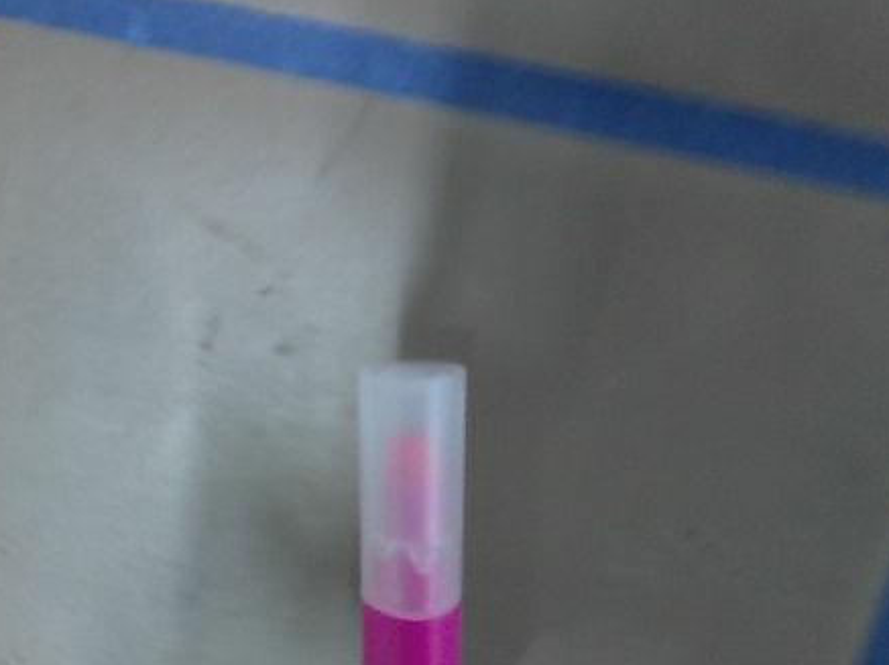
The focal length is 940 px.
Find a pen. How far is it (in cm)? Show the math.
Pixel: (409, 401)
Endpoints: (365, 643), (460, 643)
Apparent span = 460 - 365 = 95 px
True span ≈ 1.5 cm
Distance from the camera = focal length * true span / apparent span = 940 * 1.5 / 95 = 14.8 cm
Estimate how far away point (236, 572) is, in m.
0.18
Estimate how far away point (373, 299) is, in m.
0.17
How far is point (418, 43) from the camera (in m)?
0.16
